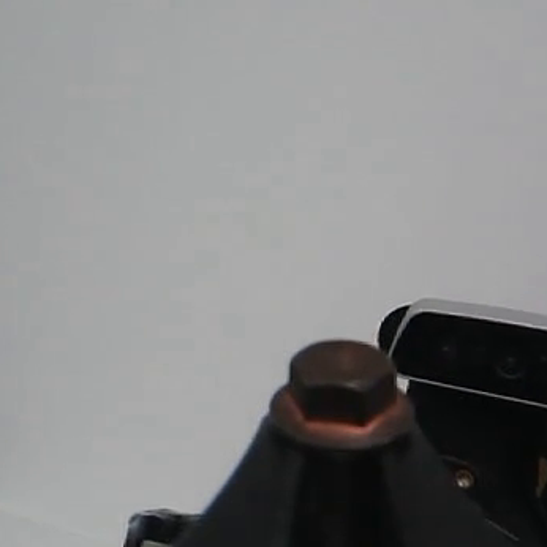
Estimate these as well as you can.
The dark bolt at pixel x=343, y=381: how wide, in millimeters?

13 millimeters.

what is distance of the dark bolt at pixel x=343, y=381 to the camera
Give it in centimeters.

10 centimeters.

